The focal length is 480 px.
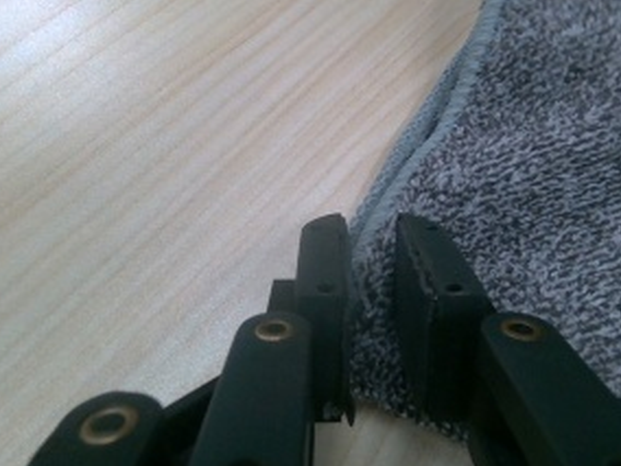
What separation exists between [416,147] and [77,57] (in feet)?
0.341

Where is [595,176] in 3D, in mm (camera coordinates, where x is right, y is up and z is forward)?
(72, 14, 116)

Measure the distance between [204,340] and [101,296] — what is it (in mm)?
26

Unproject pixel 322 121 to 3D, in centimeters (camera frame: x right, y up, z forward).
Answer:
(0.4, 3.3, 13.9)

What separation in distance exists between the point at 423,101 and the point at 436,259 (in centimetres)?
7.7

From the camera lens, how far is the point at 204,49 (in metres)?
0.148

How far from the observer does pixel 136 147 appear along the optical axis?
130 millimetres

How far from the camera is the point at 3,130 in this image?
129 mm

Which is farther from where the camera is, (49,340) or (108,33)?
(108,33)

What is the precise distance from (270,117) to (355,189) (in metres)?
0.034

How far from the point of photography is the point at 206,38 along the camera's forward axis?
0.150 metres

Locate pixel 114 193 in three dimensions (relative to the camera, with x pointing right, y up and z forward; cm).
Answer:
(-5.0, 1.0, 12.3)

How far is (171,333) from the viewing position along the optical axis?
109 mm

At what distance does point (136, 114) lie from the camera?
135mm

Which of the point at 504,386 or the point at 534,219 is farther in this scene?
the point at 534,219

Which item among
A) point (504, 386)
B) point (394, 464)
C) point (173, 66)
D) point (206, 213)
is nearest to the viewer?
point (504, 386)

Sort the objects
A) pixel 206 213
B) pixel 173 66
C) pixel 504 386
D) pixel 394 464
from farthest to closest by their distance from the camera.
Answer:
pixel 173 66
pixel 206 213
pixel 394 464
pixel 504 386

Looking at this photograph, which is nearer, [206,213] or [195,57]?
[206,213]

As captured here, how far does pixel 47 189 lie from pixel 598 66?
0.156 metres

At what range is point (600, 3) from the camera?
0.150 metres

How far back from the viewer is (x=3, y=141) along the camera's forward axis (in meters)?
0.128

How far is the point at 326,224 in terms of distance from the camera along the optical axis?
0.098 m
